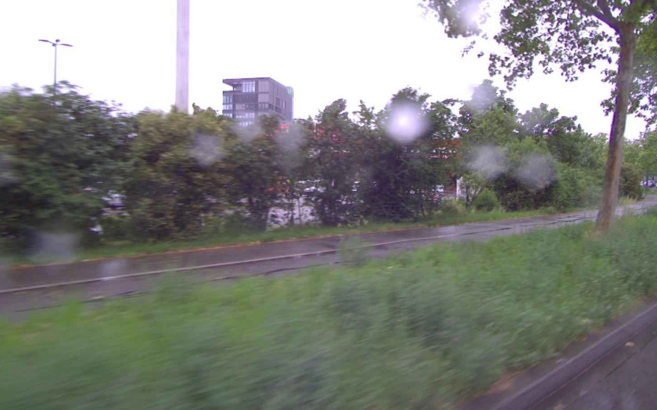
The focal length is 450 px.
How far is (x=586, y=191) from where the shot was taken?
92.2 ft

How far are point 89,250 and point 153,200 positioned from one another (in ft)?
5.87

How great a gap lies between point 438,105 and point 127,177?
38.3 feet

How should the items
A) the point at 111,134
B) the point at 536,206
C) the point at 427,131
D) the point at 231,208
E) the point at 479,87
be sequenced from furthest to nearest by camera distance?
the point at 479,87, the point at 536,206, the point at 427,131, the point at 231,208, the point at 111,134

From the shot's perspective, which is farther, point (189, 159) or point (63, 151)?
point (189, 159)

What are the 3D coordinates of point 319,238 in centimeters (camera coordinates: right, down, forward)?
(-23, 85, 1195)

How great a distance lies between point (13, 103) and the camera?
8.78m

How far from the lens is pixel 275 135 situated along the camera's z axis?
45.1 feet

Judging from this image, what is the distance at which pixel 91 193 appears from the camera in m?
9.13

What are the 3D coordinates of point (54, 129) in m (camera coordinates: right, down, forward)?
(-5.27, -1.40, 8.55)

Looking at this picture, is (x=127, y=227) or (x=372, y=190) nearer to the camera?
(x=127, y=227)

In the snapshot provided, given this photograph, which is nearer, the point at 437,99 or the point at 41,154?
the point at 41,154

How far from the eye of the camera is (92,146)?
964 cm

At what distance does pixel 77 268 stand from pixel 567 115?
1607 inches

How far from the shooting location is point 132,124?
34.5ft

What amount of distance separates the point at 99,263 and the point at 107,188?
270cm

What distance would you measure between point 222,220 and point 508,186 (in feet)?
59.5

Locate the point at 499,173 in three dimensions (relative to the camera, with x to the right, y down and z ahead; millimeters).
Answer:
(9724, -1694, 25253)

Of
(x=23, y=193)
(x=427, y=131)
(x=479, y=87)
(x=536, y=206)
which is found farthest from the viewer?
(x=479, y=87)

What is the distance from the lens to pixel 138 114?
10.7 metres

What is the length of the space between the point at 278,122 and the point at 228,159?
1913 mm

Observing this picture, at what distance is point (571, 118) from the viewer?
127ft

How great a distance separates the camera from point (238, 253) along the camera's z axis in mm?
9053
